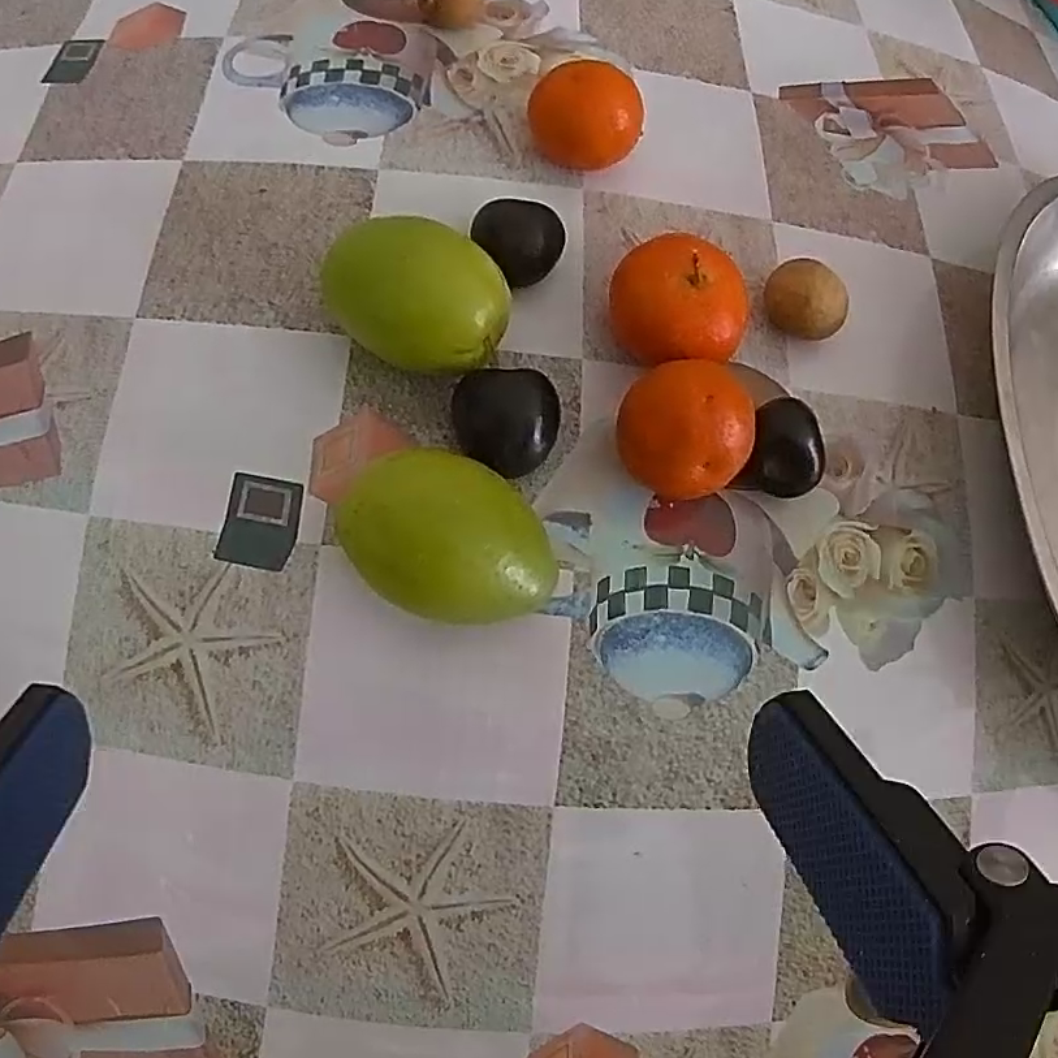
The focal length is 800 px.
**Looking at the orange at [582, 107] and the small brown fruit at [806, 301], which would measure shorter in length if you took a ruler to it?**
small brown fruit

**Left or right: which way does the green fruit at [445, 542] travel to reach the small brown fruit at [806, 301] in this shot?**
right

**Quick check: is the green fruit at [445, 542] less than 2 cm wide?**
No

